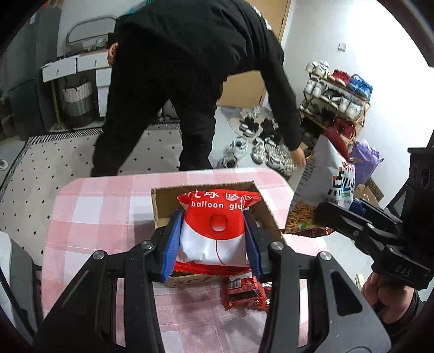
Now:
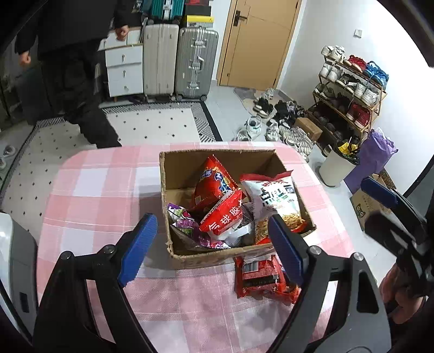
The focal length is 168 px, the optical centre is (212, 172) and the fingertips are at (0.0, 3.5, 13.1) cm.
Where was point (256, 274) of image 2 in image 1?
[240, 290]
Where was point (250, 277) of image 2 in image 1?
[234, 292]
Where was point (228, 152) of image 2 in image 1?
[211, 187]
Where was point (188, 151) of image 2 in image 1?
[176, 187]
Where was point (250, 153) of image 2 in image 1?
[231, 186]
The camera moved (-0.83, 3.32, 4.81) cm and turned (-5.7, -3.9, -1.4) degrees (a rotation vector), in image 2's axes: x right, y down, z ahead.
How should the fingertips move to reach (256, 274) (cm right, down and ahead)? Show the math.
In image 1: (240, 290)
Lens distortion: too large to triangulate
Estimated depth ≈ 24.5 cm
Right of the camera ≈ 7.6 cm
Down from the camera ≈ 17.7 cm
Offset = (right, down, depth) - fingertips = (7.6, 17.7, 24.5) - (0.0, 3.5, 13.1) = (7.6, 14.2, 11.4) cm
Between the fingers? no
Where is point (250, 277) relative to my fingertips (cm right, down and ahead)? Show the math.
In image 1: (234, 292)
Lens distortion: too large to triangulate
Estimated depth ≈ 24.9 cm
Right of the camera ≈ 6.6 cm
Down from the camera ≈ 18.5 cm
Offset = (right, down, depth) - fingertips = (6.6, 18.5, 24.9) - (0.0, 3.5, 13.1) = (6.6, 15.0, 11.8) cm
Between the fingers? no
